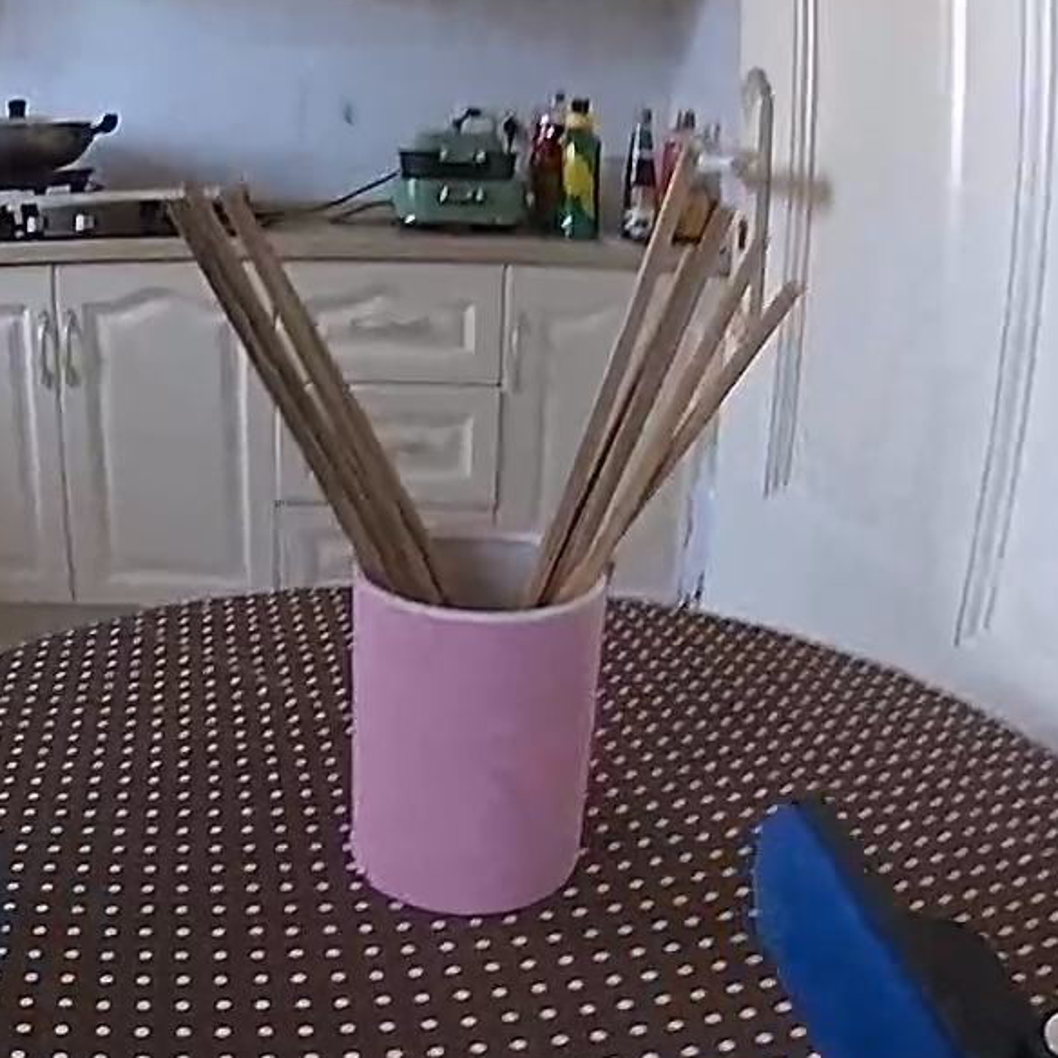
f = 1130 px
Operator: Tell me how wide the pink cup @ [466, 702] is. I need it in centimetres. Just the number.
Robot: 7.4
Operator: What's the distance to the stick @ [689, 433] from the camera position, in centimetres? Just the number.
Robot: 33.9
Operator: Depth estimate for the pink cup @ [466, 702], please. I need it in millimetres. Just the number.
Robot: 326
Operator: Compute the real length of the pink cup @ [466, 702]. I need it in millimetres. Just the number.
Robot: 125
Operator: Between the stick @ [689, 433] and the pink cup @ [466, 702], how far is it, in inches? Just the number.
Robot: 4.2
